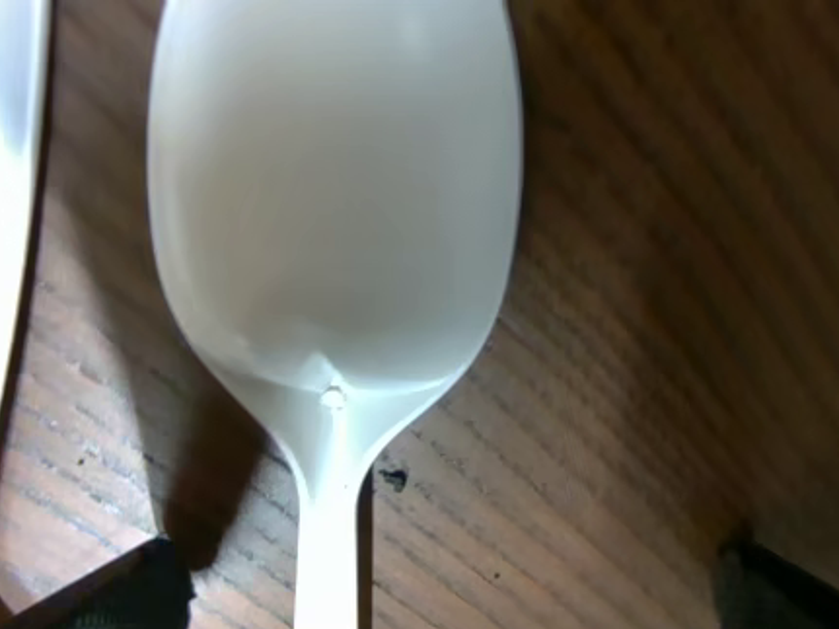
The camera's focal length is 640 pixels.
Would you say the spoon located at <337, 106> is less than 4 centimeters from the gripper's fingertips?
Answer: no
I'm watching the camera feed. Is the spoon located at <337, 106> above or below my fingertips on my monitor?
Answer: above
